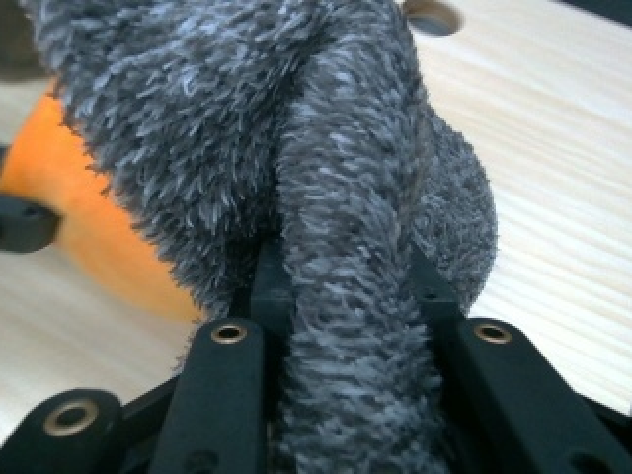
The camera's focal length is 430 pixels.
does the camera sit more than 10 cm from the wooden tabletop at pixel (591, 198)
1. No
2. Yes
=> 2. Yes
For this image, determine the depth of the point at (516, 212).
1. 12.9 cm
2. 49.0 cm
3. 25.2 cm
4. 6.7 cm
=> 3. 25.2 cm
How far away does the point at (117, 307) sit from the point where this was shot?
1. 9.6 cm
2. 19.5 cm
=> 2. 19.5 cm
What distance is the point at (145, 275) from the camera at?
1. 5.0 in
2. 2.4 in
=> 1. 5.0 in
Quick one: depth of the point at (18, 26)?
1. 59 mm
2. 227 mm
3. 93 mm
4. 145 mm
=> 2. 227 mm
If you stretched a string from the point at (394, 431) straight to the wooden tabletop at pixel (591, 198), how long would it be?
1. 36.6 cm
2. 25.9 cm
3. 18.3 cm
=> 2. 25.9 cm
